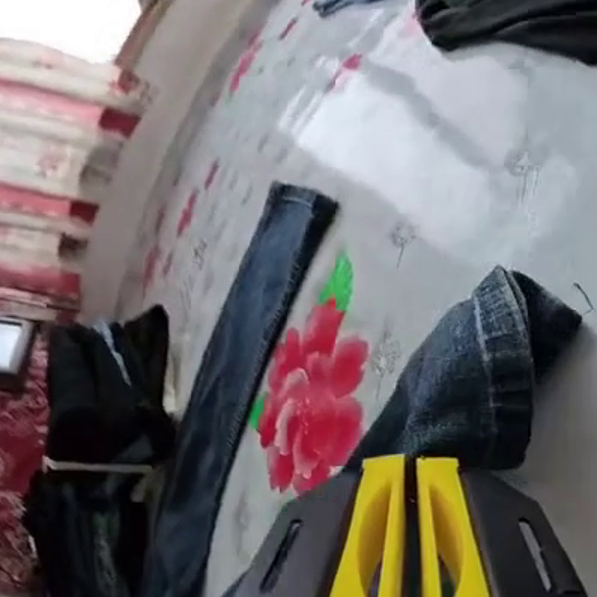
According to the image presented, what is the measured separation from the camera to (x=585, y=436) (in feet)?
0.550

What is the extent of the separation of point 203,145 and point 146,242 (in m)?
0.530

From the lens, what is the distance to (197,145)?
1.435 meters

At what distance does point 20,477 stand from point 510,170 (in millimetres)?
1581

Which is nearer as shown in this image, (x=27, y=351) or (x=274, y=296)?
(x=274, y=296)

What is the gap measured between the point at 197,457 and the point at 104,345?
349 millimetres

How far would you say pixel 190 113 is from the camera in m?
1.641

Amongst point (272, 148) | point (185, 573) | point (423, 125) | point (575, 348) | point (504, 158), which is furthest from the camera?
point (272, 148)

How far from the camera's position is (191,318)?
2.847ft

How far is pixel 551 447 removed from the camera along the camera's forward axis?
0.181 m

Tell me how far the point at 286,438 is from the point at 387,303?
0.176 m

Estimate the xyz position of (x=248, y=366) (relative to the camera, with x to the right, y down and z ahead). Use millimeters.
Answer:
(-62, 81, 526)

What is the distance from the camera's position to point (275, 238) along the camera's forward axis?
577 millimetres

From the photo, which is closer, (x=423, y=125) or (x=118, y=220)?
(x=423, y=125)

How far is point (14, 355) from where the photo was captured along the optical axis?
1.641m

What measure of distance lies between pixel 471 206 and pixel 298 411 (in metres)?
0.246

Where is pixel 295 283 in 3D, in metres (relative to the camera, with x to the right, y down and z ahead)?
(-0.004, -0.017, 0.484)

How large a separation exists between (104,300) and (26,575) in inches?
45.29

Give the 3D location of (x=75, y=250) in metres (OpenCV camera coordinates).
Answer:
(-0.908, -0.254, 1.701)

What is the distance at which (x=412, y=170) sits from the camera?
0.378m

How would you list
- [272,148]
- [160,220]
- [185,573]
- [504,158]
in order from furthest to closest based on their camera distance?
[160,220] > [272,148] > [185,573] > [504,158]

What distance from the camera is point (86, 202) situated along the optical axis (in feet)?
5.395

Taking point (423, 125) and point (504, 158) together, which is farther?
point (423, 125)
